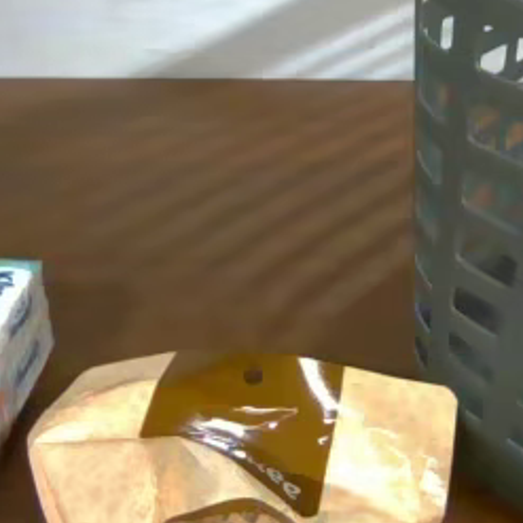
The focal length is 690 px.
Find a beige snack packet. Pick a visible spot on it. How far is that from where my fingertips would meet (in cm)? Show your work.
Where the fingertips would meet: pixel (325, 403), depth ≈ 9.5 cm
Beige snack packet: pixel (195, 443), depth ≈ 23.0 cm
Ahead = object depth - fingertip depth = 23.0 - 9.5 = 13.5 cm
Right of the fingertips ≈ -4.5 cm
Down from the fingertips ≈ 6.1 cm
Straight-line distance = sqrt(ahead^2 + right^2 + down^2) = sqrt(13.5^2 + (-4.5)^2 + 6.1^2) = 15.5 cm
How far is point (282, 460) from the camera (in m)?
0.24
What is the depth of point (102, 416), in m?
0.24
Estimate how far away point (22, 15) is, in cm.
57.0
